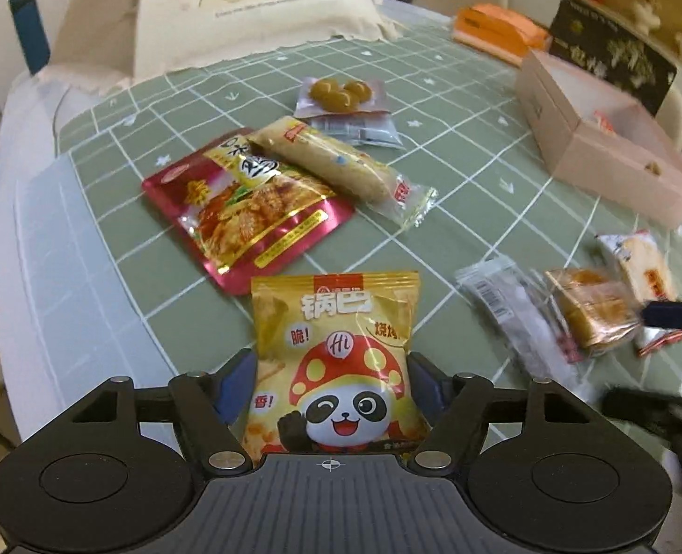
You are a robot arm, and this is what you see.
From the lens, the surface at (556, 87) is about 0.253 meters away.
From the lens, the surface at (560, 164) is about 0.254 meters away.
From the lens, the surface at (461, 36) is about 0.450 meters away.
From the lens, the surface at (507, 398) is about 0.084 meters away.
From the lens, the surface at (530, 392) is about 0.083 meters away.
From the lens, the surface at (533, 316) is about 0.183 meters away.
